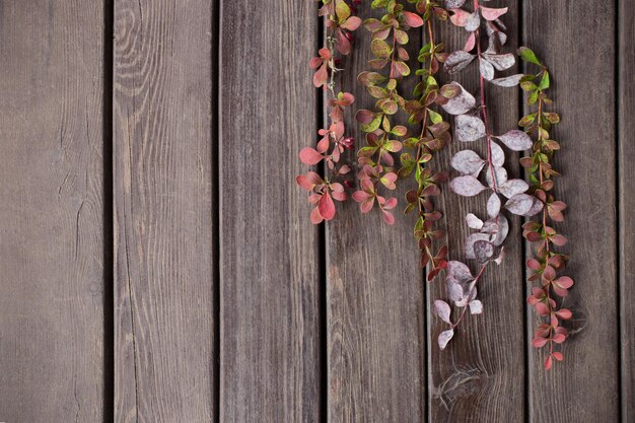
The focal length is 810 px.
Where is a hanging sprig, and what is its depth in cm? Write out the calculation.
Position in the image: (549, 214)
Endpoints: (531, 50), (552, 363)
Span in the image = √((552 − 531)² + (363 − 50)²) = 314 px
True span ≈ 27.5 cm
Depth = focal length × true span ÷ span in the image = 810 × 27.5 ÷ 314 = 70.9 cm
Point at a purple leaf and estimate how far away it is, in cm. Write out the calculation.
Position in the image: (467, 186)
Endpoints: (449, 184), (486, 188)
Span in the image = √((486 − 449)² + (188 − 184)²) = 37 px
True span ≈ 3.2 cm
Depth = focal length × true span ÷ span in the image = 810 × 3.2 ÷ 37 = 70.1 cm
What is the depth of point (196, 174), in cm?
72.1
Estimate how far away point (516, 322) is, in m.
0.719
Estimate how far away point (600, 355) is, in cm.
72.3
